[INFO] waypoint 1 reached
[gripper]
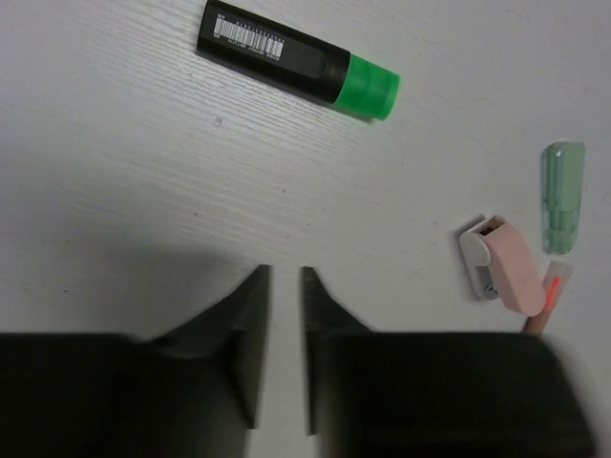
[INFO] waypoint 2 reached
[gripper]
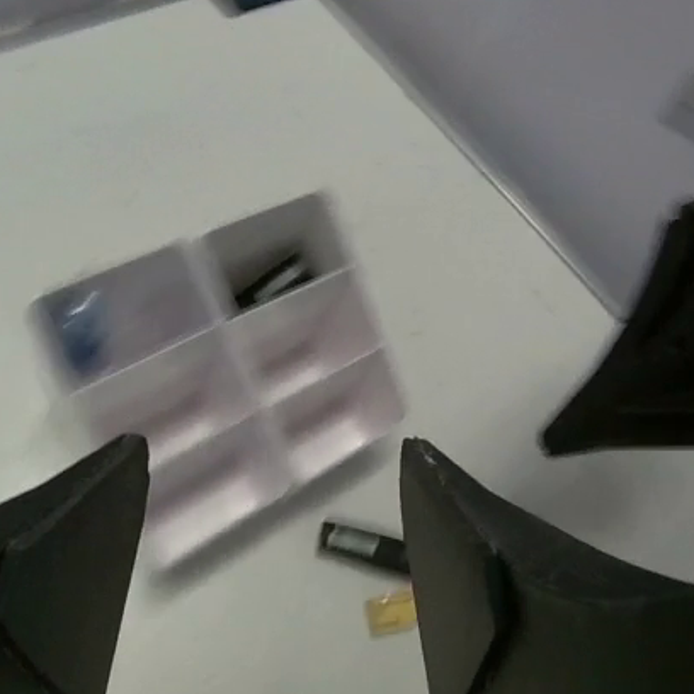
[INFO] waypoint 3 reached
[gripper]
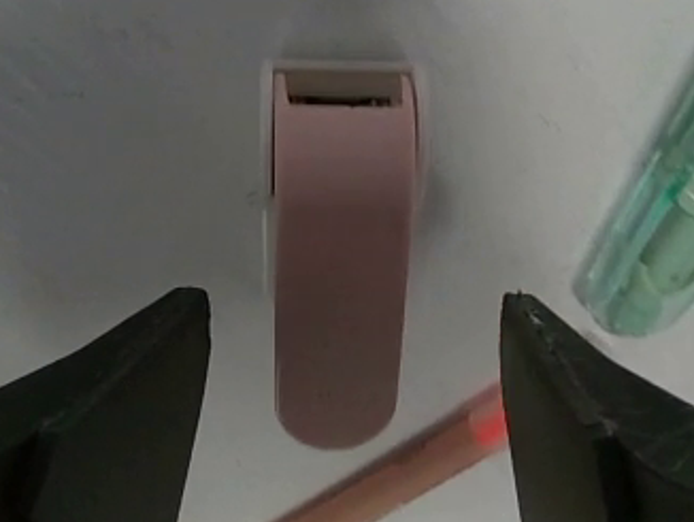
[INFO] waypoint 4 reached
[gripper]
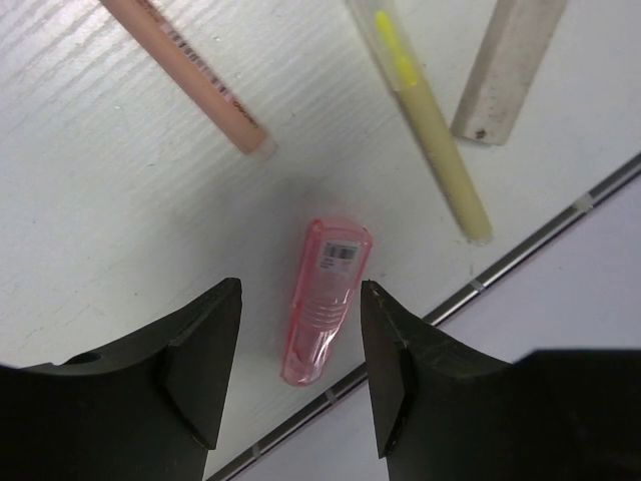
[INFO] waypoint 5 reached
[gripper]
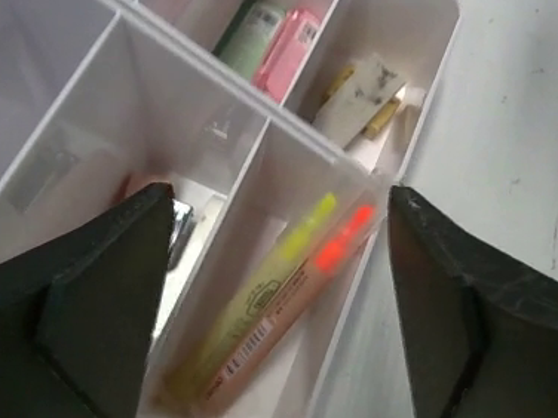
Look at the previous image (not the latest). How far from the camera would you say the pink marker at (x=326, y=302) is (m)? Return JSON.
{"answer_m": 0.166}
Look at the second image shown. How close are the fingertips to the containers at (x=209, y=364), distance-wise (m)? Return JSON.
{"answer_m": 0.260}
